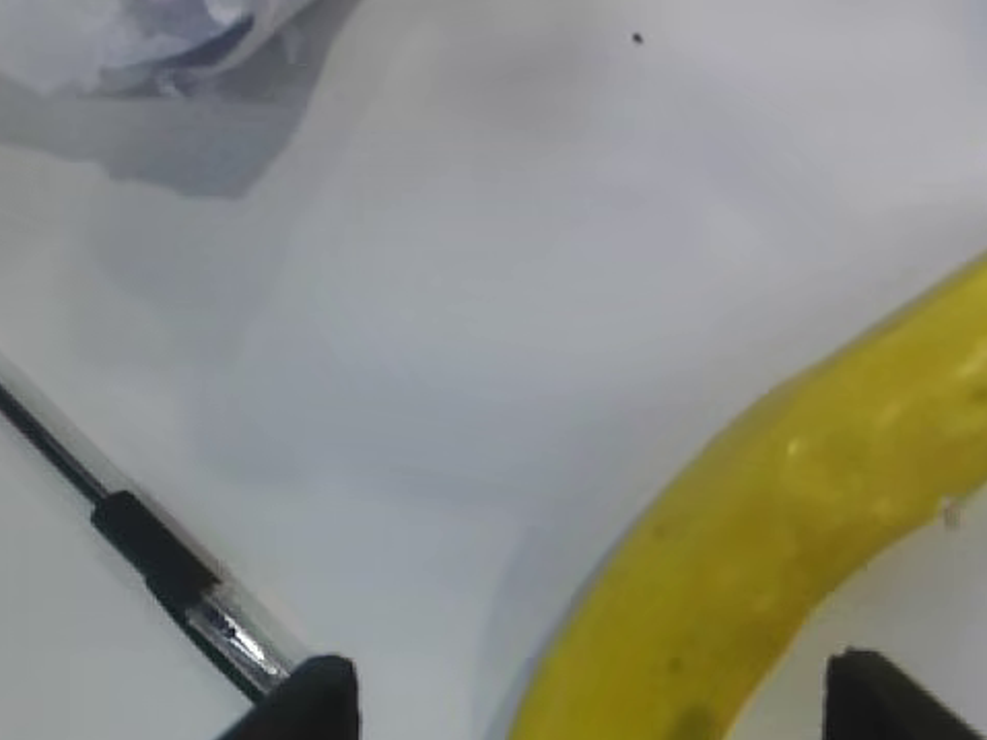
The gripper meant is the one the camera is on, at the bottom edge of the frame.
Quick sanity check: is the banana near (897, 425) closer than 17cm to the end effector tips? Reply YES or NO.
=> YES
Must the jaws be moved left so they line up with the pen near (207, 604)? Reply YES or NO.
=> YES
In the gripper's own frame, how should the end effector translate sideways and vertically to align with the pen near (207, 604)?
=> left by 0.079m / down by 0.032m
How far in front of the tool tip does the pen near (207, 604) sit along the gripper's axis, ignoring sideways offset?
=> 0.085m
